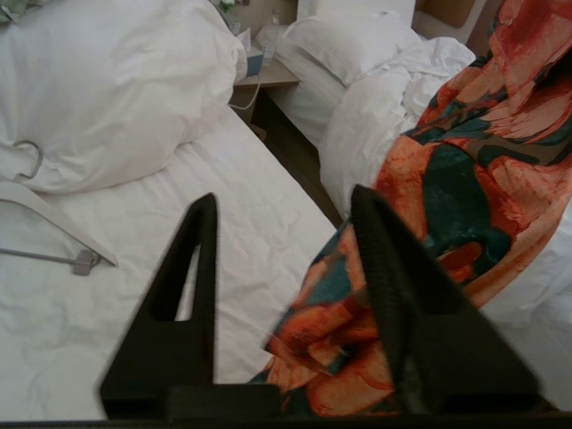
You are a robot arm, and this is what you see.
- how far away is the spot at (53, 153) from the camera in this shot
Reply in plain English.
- The depth is 30.0 inches.
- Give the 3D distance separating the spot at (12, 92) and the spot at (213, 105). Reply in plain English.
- I'd say 19.1 inches.
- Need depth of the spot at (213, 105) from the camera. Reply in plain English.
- The spot at (213, 105) sits about 41.3 inches away.
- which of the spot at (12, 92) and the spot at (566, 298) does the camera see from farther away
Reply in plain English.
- The spot at (566, 298) is further away.
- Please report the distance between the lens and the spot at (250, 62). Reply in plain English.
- Close to 62.7 inches.
